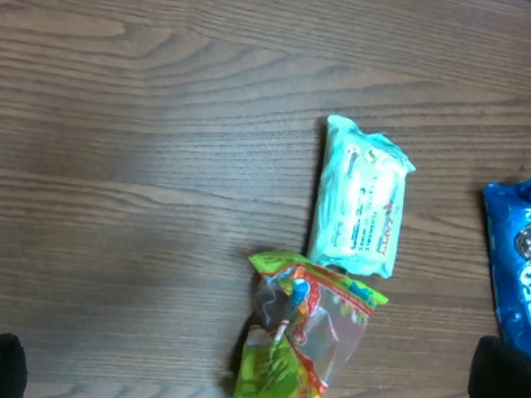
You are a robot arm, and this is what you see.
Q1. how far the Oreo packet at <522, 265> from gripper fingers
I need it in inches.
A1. Approx. 14.6 inches

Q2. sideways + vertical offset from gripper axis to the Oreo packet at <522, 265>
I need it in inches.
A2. Right: 9.7 inches / down: 5.3 inches

